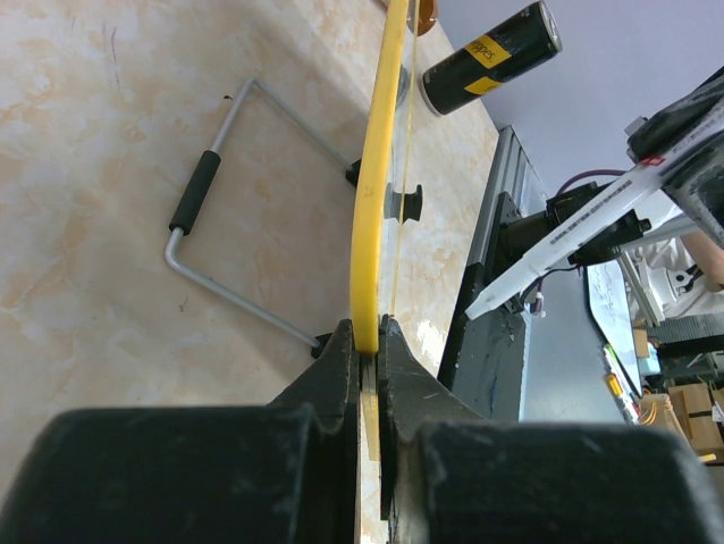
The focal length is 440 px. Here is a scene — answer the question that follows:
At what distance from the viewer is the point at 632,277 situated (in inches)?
51.76

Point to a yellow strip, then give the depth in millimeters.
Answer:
[379,170], 98 millimeters

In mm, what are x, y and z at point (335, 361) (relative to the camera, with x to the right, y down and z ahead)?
(-6, 20, 100)

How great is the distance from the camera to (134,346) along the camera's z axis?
7.45 inches

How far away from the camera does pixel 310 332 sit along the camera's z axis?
10.66 inches

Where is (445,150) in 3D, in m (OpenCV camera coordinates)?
(0.099, -0.144, 0.526)

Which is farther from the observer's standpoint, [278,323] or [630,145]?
[278,323]

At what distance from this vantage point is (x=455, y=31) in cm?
70.3

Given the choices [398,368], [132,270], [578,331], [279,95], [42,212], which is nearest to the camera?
[398,368]

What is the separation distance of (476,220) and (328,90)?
0.255m

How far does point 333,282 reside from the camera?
0.984ft

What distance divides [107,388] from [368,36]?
412mm

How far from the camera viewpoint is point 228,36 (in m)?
0.290

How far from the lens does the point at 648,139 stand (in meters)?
0.134

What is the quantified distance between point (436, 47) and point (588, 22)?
24.3cm

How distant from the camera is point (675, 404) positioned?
347.3 centimetres

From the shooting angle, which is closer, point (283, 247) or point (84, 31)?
point (84, 31)

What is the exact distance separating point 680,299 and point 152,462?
1.695 meters
